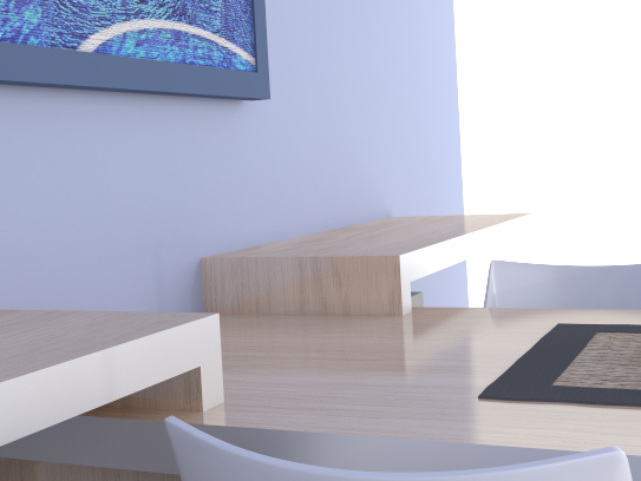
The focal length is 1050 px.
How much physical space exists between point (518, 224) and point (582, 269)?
0.73 meters

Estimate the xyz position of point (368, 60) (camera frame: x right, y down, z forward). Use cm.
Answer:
(15, -57, 332)

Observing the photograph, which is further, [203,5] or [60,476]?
[203,5]

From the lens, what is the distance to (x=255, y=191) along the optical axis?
8.41 feet

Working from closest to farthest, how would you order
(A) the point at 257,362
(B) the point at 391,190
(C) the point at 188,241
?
1. (A) the point at 257,362
2. (C) the point at 188,241
3. (B) the point at 391,190

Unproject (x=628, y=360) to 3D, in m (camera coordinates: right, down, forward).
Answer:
(0.45, 0.18, 1.59)

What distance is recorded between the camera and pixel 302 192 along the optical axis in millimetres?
2827

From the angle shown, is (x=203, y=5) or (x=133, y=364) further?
(x=203, y=5)

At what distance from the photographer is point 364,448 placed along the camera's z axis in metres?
1.23

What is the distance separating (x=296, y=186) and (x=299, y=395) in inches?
54.6

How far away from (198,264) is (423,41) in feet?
6.10

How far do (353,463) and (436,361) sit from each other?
0.44m

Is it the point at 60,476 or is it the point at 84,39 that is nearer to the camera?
the point at 60,476

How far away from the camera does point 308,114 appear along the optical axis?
2.87 meters

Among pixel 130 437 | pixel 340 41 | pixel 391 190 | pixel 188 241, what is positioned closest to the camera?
pixel 130 437

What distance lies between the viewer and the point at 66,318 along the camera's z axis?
56.6 inches

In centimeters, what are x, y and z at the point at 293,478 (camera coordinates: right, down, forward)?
(-2, 21, 94)

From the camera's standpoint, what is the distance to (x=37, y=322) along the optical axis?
1.42m

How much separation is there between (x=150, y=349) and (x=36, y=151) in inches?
25.8

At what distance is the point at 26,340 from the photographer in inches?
49.9

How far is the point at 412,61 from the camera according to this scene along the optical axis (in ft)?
12.3

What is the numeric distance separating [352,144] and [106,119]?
1.30 m

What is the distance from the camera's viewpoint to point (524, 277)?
7.93ft
